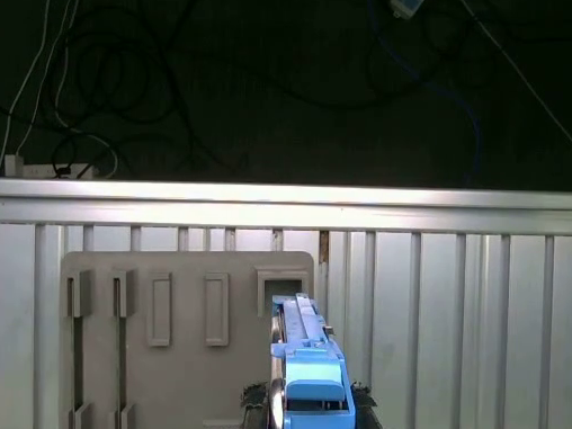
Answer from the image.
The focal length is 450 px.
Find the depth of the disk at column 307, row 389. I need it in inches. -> Roughly 5.0 in from the viewpoint.
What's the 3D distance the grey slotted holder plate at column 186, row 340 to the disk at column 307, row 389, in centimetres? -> Around 25.3 cm.
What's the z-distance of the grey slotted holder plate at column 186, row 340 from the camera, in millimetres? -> The grey slotted holder plate at column 186, row 340 sits about 359 mm away.
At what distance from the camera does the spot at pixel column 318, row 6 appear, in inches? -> Depth: 48.2 in.
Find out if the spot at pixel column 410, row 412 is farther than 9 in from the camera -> Yes
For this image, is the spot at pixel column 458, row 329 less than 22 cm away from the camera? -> No
